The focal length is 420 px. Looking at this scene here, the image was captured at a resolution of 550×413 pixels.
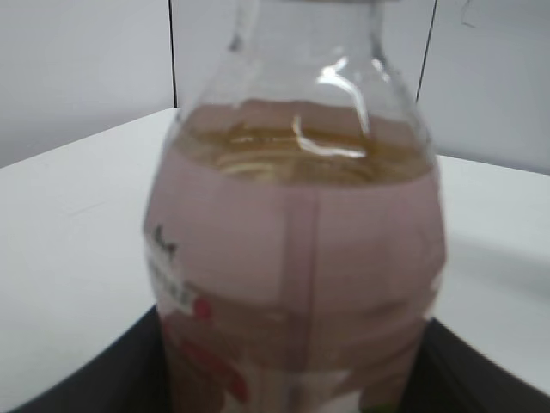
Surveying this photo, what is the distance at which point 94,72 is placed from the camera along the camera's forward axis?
1.822 feet

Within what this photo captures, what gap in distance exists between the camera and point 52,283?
0.906 feet

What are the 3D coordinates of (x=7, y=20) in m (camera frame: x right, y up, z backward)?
(-0.281, 0.181, -0.447)

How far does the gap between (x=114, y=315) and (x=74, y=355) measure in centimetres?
3.4

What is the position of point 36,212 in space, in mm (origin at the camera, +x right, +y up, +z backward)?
(-196, -16, -351)

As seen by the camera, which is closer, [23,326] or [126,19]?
[23,326]

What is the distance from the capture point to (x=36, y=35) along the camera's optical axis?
47.7 cm

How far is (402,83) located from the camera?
1.666 ft

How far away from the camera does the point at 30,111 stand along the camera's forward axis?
1.628 ft

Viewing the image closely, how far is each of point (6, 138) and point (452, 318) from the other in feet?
1.597

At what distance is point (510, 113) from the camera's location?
47.2 centimetres

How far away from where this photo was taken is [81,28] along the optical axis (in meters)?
0.521

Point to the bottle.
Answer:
(296,259)

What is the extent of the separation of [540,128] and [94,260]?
0.462 m

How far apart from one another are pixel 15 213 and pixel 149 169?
129 millimetres

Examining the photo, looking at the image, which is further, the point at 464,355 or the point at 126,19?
the point at 126,19

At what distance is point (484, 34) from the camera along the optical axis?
0.452 meters
